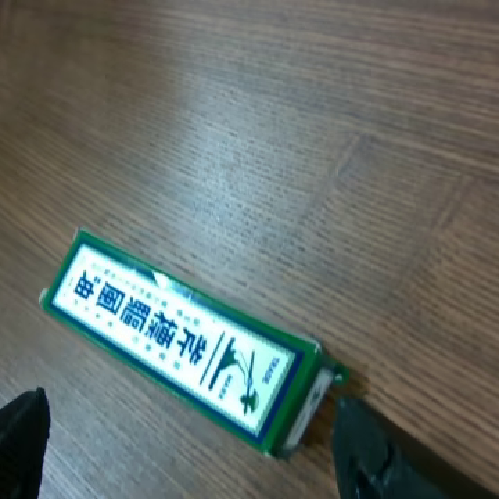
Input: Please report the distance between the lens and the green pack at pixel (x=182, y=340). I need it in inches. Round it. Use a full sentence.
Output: The green pack at pixel (x=182, y=340) appears at a camera distance of 5 inches.
